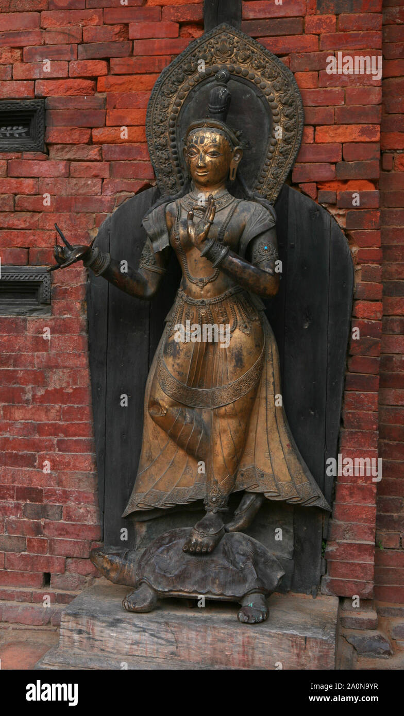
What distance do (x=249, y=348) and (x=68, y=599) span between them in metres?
1.73

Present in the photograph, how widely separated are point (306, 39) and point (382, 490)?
7.89 ft

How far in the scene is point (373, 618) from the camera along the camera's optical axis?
12.3 ft

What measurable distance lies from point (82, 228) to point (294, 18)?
5.09 feet

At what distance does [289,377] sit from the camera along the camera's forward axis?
12.5 ft

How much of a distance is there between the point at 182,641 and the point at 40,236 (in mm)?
2236

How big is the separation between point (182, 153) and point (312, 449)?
168cm

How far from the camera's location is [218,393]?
143 inches

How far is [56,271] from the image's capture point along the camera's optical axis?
403 cm

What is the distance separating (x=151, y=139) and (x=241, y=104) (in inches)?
19.8

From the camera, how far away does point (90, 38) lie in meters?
3.95

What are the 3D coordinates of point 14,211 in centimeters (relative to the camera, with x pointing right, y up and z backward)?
(-104, 82, -407)

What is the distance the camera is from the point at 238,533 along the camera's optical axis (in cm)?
360

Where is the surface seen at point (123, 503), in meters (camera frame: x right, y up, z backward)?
(-0.42, -0.79, -3.96)

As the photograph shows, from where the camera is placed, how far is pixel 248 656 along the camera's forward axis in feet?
10.8

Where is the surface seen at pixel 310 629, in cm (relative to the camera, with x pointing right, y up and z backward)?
(49, -123, -331)

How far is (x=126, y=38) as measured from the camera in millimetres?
3924

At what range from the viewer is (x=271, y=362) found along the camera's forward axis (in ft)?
12.1
